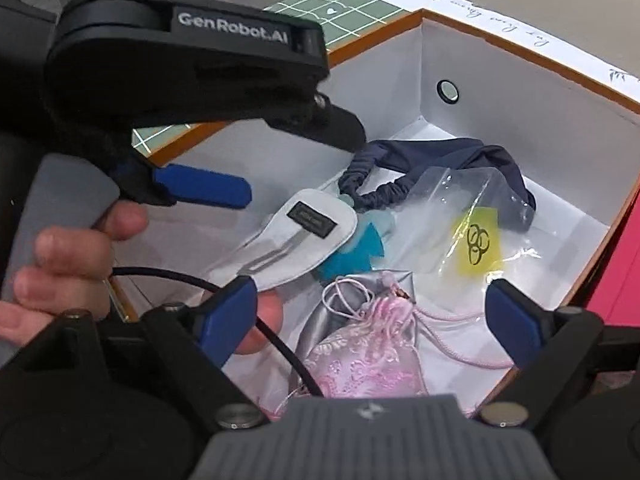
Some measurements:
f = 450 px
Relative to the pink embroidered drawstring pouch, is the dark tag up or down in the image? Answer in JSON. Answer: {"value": "up"}
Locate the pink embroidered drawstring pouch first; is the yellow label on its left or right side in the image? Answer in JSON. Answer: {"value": "right"}
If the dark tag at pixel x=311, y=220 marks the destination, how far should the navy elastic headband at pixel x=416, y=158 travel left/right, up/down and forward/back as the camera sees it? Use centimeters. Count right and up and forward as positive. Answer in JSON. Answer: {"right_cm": -7.5, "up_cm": -4.3, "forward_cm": -6.9}
